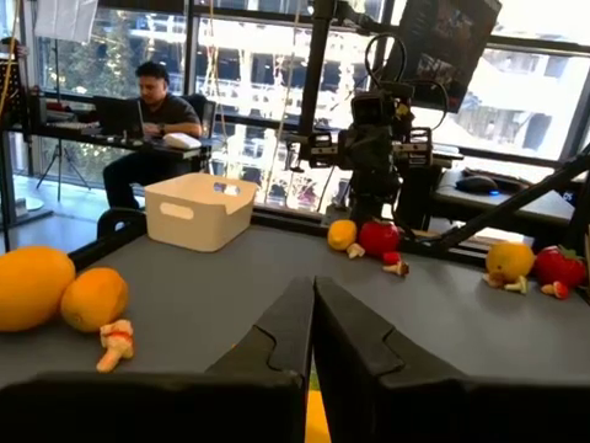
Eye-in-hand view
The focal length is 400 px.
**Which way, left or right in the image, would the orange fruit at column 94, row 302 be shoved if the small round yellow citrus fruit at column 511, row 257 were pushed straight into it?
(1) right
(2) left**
(2) left

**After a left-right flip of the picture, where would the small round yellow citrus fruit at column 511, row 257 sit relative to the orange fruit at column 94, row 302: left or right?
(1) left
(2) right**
(1) left

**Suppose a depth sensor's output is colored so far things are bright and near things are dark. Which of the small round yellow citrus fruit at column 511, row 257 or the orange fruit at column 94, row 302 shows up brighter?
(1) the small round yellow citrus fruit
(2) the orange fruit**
(1) the small round yellow citrus fruit

